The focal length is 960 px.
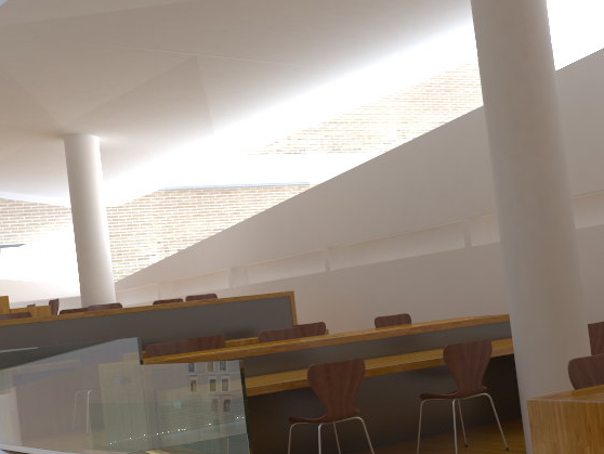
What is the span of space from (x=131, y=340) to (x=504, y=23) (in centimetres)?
289

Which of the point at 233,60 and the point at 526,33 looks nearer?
the point at 526,33

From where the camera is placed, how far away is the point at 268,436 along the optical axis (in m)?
6.11

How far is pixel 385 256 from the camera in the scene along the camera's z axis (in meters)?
10.1

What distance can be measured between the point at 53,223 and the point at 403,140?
325 inches

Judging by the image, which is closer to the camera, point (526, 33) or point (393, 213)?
point (526, 33)

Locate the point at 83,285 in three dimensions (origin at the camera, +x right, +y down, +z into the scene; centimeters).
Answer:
(-267, 71, 1160)

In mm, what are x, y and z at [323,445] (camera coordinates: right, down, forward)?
(141, 1450, 6326)

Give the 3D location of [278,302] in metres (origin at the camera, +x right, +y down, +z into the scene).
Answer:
(-0.24, 0.77, 9.67)

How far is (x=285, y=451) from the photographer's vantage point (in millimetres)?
6162

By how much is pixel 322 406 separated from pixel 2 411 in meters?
2.89

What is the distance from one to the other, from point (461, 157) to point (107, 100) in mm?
3835

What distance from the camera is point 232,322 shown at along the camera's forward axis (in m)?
9.35

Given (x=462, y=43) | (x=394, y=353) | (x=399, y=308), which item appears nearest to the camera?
(x=394, y=353)

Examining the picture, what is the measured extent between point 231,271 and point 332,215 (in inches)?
94.4

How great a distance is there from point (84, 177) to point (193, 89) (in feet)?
8.32

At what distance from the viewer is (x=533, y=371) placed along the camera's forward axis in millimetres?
5622

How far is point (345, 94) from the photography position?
10350 mm

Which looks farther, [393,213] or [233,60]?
[393,213]

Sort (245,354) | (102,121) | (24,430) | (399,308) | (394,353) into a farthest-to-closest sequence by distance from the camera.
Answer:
(102,121)
(399,308)
(24,430)
(394,353)
(245,354)

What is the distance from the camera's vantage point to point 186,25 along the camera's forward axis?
7.93 meters

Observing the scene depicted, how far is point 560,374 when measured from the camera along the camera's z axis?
18.2 ft

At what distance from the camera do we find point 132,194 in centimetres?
1511
